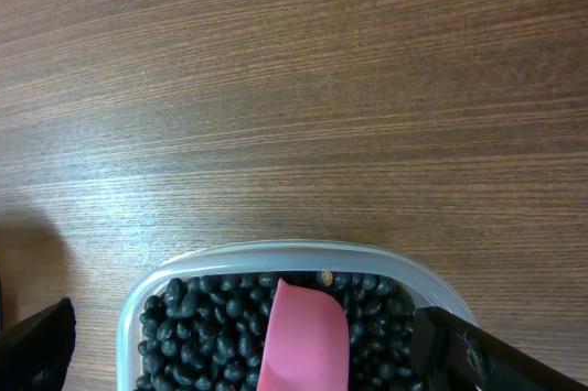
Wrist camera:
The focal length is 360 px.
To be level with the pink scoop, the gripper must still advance thirty millimetres.
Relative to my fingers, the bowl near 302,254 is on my right.
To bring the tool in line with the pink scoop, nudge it right.
